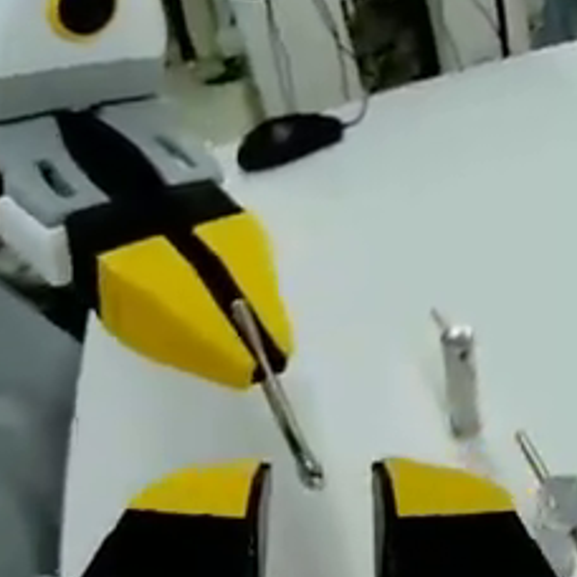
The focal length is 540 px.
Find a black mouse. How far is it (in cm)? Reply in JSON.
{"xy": [287, 137], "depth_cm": 51.1}
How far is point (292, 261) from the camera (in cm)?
38.2
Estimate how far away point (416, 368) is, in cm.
27.3
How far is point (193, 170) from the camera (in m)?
0.173
